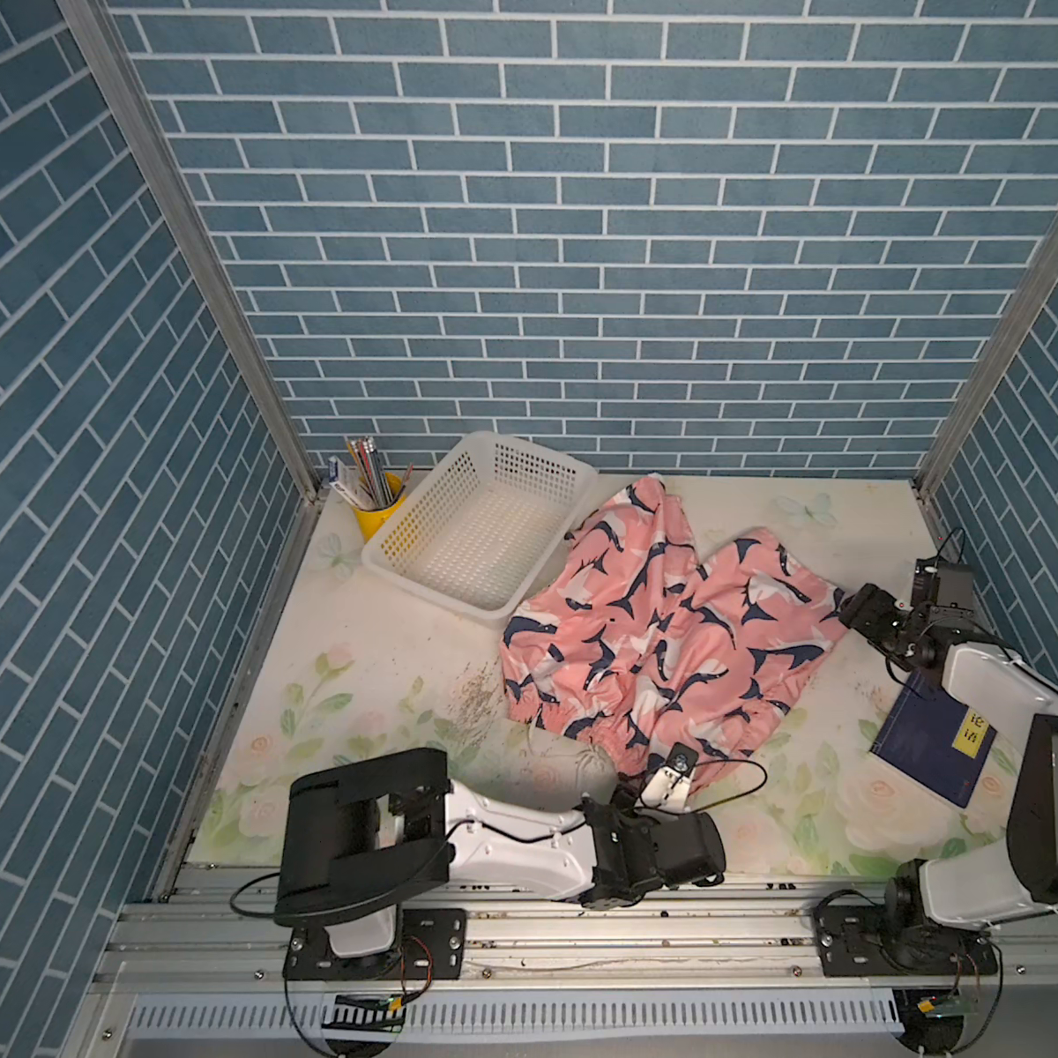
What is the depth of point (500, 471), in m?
1.19
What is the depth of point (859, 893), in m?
0.75
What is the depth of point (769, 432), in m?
1.17
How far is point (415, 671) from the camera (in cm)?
97.5
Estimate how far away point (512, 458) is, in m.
1.16
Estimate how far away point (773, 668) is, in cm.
94.7
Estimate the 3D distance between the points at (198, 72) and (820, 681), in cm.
112.4
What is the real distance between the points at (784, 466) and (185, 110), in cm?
104.5
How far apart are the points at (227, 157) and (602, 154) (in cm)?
48.0
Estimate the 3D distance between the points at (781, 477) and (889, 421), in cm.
21.1
